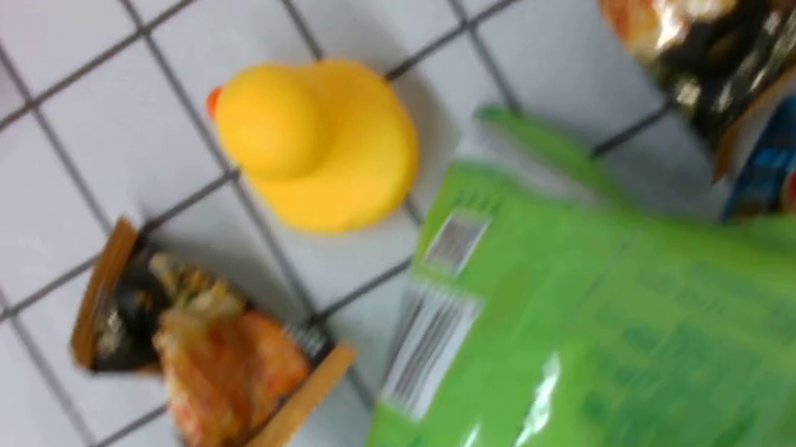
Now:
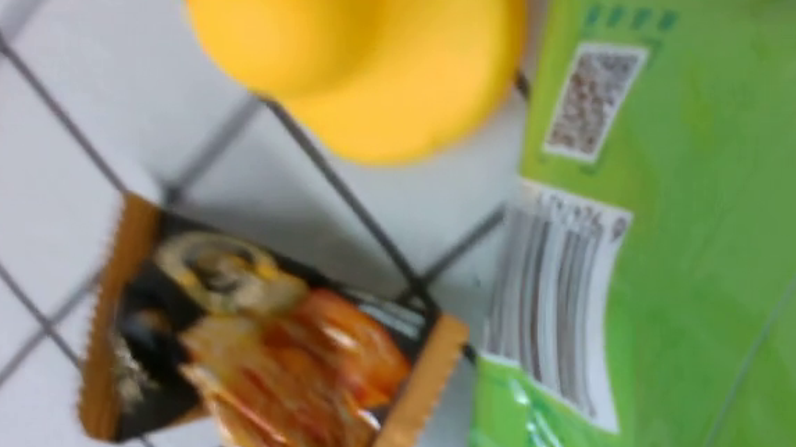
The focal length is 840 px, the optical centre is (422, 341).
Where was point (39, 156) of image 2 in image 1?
[46, 184]
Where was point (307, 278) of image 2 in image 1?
[244, 301]
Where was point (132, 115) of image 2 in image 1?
[129, 170]
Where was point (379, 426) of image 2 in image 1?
[277, 409]
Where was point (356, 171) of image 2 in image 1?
[287, 235]
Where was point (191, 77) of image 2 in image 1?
[180, 152]
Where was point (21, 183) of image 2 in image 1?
[25, 202]
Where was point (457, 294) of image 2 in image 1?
[343, 328]
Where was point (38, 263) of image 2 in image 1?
[23, 262]
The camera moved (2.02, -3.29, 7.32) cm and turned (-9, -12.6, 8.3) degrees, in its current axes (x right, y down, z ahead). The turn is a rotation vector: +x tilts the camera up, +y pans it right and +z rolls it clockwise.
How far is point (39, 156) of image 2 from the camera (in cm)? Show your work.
Same point in image 1: (46, 184)
Lens distortion: small
Corrected for the turn = (46, 184) rotated by (9, 12.6, -8.3) degrees = (214, 101)
Parallax in x = 214 - 39 = 175 px
Pixels from centre = 214 - 422 = -208 px
Depth = (focal length * move right - pixels from centre * move ahead) / parallax = (840 * 2.02 - (-208) * 7.32) / 175 = (1696.8 - (-1522.56)) / 175 = 3219.36 / 175 = 18.4 cm
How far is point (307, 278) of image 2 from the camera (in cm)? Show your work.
Same point in image 1: (244, 301)
Lens distortion: small
Corrected for the turn = (244, 301) rotated by (9, 12.6, -8.3) degrees = (416, 182)
Parallax in x = 416 - 307 = 109 px
Pixels from centre = 416 - 422 = -6 px
Depth = (focal length * move right - pixels from centre * move ahead) / parallax = (840 * 2.02 - (-6) * 7.32) / 109 = (1696.8 - (-43.92)) / 109 = 1740.72 / 109 = 16.0 cm
